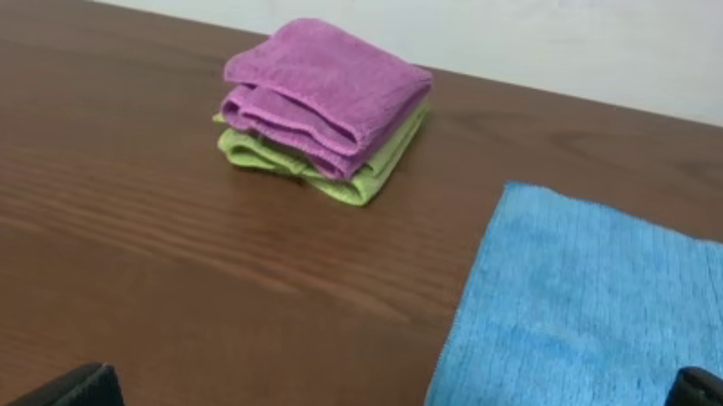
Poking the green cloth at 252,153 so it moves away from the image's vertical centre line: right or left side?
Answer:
right
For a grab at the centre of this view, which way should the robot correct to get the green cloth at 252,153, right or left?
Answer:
left
